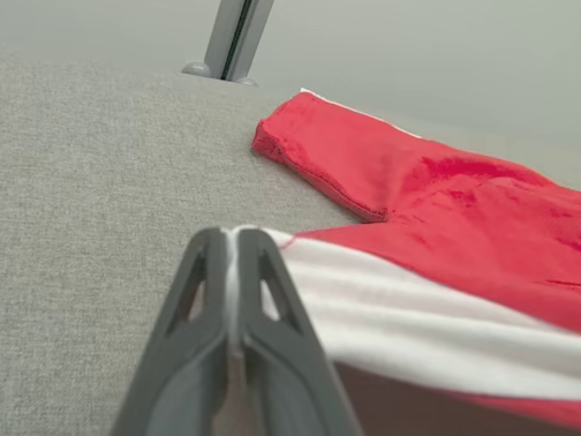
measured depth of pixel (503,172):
38.9 centimetres
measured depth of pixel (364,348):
11.1 centimetres
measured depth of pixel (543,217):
34.7 centimetres
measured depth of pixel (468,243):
32.0 centimetres
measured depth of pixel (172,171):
29.4 centimetres
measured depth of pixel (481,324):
12.0 centimetres
